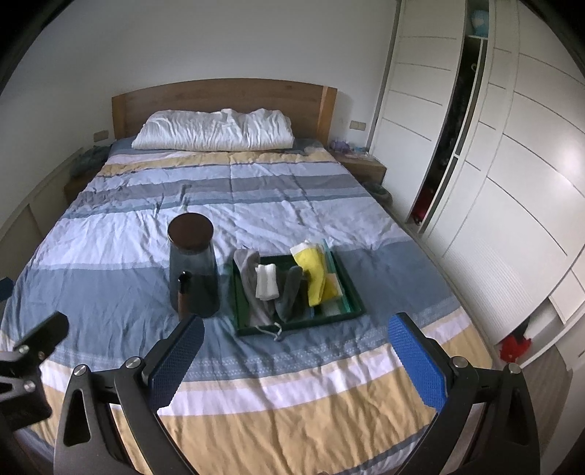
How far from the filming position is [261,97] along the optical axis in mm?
1488

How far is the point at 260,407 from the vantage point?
379mm

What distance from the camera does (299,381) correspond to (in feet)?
1.418

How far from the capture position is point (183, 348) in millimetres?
88

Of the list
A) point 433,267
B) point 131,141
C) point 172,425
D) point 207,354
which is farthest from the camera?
point 131,141

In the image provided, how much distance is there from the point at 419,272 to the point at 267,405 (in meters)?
0.641

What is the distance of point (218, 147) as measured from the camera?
4.176 ft

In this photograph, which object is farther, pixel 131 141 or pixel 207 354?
pixel 131 141

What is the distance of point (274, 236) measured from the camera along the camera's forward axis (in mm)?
765

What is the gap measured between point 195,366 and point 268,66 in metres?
1.945

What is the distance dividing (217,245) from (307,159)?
0.951m

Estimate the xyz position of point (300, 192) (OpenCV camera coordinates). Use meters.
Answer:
(0.012, -0.274, 1.034)

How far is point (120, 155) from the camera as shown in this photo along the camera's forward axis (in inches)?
44.18

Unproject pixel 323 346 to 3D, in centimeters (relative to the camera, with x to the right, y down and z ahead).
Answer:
(5.9, 21.8, 49.9)

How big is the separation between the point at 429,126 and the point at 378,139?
0.648 m

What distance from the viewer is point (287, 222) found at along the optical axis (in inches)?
32.95

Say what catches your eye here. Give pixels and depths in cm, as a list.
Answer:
- white rolled cloth (266, 282): 55.7 cm
- wooden headboard (219, 94): 138.4 cm
- white pillow (215, 129): 123.1 cm
- dark green tray (353, 294): 60.5 cm
- light grey cloth (248, 270): 58.0 cm
- yellow cloth (315, 268): 58.3 cm

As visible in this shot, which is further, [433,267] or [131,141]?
[131,141]
